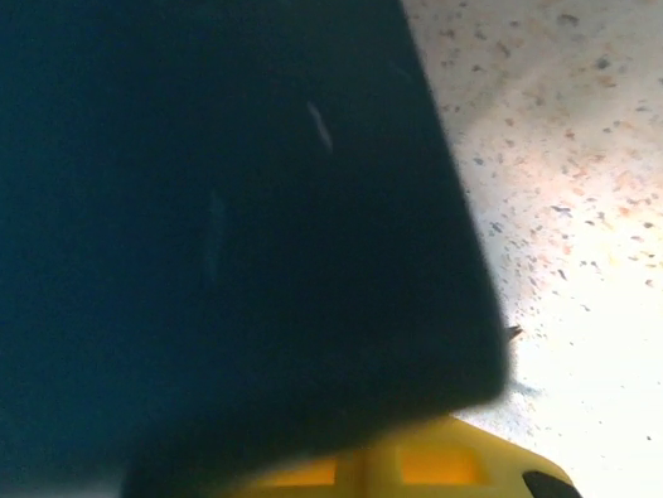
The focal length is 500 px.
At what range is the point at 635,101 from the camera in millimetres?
85

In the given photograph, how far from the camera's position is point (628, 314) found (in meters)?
0.123

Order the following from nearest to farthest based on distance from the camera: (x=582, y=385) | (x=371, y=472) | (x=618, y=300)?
(x=371, y=472), (x=618, y=300), (x=582, y=385)

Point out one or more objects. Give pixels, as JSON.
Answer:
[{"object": "dark box", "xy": [182, 178]}]

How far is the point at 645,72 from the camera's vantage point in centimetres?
8.0

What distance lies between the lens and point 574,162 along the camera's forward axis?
0.360 feet

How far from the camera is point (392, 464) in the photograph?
66mm

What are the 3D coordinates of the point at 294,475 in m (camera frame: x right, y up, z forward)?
(-0.005, -0.033, 0.074)

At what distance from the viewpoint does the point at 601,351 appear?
0.146m

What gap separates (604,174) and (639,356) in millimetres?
57

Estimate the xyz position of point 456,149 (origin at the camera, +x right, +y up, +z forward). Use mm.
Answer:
(41, 33, 159)

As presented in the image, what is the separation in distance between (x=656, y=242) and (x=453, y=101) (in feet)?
0.229

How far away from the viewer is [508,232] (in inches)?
6.26

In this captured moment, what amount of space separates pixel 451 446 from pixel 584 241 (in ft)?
0.252

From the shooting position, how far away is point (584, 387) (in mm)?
171

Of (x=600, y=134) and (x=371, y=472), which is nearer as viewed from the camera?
(x=371, y=472)

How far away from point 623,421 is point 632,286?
69mm

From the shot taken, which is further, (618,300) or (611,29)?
(618,300)
